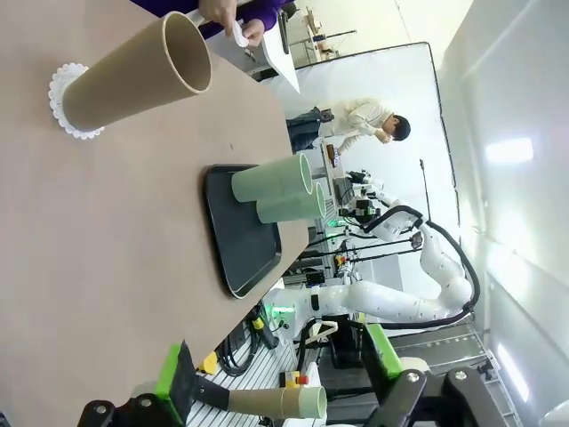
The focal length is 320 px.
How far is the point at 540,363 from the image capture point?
7.061 ft

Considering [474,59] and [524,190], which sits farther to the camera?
[474,59]

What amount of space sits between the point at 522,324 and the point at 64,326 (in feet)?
12.472

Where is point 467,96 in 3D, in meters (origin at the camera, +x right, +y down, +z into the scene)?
(2.233, -1.461, 3.207)

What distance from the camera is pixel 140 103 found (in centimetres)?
26.8

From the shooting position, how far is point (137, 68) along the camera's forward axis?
23.4cm

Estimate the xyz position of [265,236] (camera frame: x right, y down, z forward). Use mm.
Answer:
(-37, 43, 817)

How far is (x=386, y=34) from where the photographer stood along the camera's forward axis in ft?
12.498

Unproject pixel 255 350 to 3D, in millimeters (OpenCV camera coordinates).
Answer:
(-76, 413, 954)

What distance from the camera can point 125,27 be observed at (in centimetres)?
38.3

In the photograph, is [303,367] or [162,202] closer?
[162,202]

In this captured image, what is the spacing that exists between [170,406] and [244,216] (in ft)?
2.078

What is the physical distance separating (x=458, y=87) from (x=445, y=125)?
0.609m

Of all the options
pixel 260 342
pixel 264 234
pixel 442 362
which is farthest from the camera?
pixel 442 362

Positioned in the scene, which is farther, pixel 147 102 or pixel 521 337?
pixel 521 337

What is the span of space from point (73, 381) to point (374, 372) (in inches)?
11.53

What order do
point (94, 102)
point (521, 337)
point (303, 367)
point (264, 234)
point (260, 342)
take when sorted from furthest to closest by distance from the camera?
point (521, 337)
point (303, 367)
point (260, 342)
point (264, 234)
point (94, 102)

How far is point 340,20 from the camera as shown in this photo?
13.028ft

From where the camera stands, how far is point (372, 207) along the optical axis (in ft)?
3.553

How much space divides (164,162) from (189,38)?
0.215m

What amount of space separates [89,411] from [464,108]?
14.021 ft

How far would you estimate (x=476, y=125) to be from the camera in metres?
3.172

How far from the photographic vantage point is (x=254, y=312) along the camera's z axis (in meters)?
0.936
